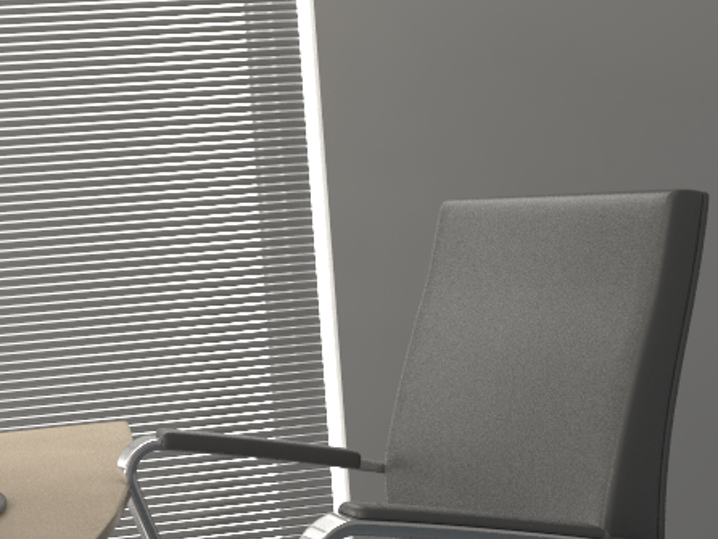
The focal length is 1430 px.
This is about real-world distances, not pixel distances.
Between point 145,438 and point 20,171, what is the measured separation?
139 cm

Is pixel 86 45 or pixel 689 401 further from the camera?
pixel 689 401

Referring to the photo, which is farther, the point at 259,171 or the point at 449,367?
the point at 259,171

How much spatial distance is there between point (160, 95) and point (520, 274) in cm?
155

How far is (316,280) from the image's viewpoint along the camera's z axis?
10.4 feet

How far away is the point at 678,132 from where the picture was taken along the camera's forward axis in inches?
129

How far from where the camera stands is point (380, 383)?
3.15 meters

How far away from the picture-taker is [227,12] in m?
3.10

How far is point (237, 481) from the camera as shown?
316 cm

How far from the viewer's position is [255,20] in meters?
3.12

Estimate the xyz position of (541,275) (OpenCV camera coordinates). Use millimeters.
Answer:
(212, 7, 1674)

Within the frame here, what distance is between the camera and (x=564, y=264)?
1.64m

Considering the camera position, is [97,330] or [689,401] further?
[689,401]

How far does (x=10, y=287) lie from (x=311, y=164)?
725 millimetres

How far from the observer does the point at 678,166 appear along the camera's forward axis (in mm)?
3285

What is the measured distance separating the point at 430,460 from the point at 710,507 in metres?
1.74

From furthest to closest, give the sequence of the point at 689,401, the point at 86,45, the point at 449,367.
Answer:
the point at 689,401, the point at 86,45, the point at 449,367

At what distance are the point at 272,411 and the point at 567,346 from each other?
5.42ft

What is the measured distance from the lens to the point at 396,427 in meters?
1.87

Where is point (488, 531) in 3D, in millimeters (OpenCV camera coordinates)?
(119, 242, 1342)

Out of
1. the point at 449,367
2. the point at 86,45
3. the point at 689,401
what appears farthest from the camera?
the point at 689,401

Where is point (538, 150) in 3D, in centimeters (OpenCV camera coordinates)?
(40, -27, 321)
